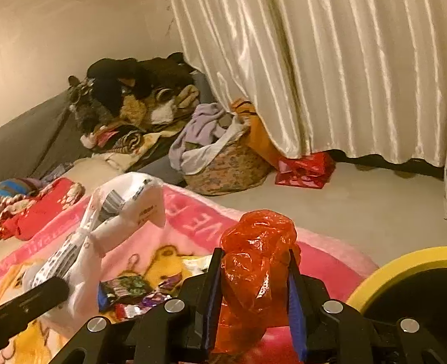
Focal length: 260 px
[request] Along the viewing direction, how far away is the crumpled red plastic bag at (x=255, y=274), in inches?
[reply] 4.1 inches
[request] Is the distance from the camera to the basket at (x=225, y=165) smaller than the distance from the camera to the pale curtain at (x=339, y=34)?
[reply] nope
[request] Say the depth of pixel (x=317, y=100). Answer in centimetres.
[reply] 133.2 centimetres
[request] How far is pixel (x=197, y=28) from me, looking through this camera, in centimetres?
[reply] 167.7 centimetres
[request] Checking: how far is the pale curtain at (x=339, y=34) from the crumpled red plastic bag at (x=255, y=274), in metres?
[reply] 1.331 metres
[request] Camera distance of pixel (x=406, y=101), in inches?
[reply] 37.9 inches
